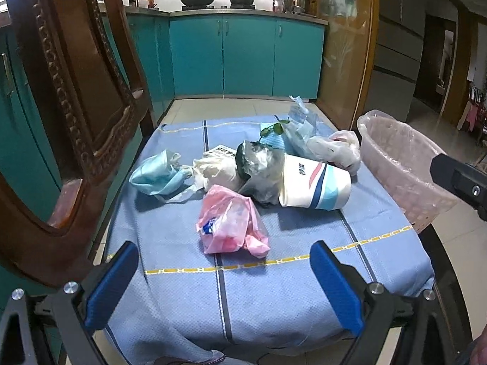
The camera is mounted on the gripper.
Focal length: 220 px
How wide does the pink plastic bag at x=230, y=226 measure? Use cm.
Around 6.7 cm across.
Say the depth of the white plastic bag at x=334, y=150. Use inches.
Around 10.6 in.
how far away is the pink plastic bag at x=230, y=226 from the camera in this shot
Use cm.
19.3 cm from the camera.
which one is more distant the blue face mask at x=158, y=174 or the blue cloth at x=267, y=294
It's the blue face mask.
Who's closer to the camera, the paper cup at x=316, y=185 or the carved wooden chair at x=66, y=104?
The carved wooden chair is closer.
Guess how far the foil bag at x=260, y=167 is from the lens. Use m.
The foil bag at x=260, y=167 sits about 0.237 m away.
